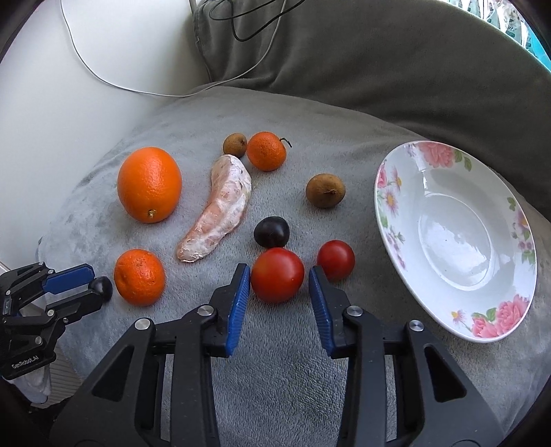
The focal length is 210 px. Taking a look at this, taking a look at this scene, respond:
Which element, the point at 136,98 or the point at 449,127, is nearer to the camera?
the point at 449,127

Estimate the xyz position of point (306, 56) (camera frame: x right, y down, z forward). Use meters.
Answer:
(0.044, -0.241, 0.249)

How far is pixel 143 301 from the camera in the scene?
11.2 cm

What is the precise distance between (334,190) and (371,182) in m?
0.051

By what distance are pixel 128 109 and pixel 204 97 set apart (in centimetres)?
15.1

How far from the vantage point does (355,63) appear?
21.8cm

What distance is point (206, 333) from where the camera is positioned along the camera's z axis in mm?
68

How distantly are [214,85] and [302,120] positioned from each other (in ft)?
0.786

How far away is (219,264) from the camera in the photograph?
0.143 meters

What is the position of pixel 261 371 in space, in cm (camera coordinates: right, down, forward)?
(-0.9, 8.7, 9.7)

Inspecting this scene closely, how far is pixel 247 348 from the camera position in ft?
0.346

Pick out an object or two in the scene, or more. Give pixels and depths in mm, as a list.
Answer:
- flowered white plate (455, 241): 126 mm
- smaller mandarin (266, 150): 172 mm
- red tomato (277, 275): 108 mm
- grey cushion (379, 69): 205 mm
- peeled citrus segment (220, 213): 145 mm

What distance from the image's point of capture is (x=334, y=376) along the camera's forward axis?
3.53 inches

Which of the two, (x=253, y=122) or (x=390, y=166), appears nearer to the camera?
(x=390, y=166)

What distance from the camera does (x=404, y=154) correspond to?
0.491ft

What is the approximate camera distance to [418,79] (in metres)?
0.180

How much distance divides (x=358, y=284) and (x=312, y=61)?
11.93 inches
